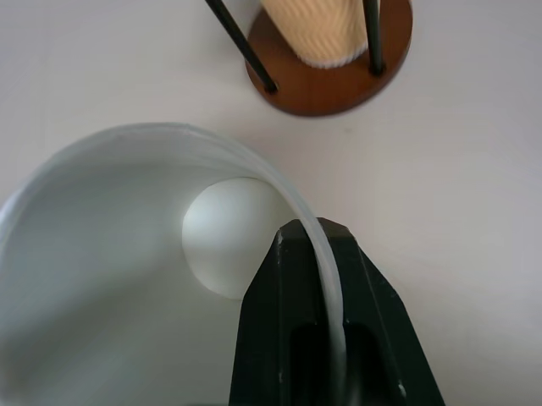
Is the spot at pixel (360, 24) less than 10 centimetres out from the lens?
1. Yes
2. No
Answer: 2
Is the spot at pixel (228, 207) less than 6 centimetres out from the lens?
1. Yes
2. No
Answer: 2
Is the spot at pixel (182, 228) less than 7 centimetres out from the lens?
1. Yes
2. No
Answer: 2
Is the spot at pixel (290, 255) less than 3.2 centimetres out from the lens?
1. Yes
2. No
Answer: 2
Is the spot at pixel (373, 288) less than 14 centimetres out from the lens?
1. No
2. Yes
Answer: 2
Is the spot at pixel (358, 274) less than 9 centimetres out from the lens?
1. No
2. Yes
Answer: 2
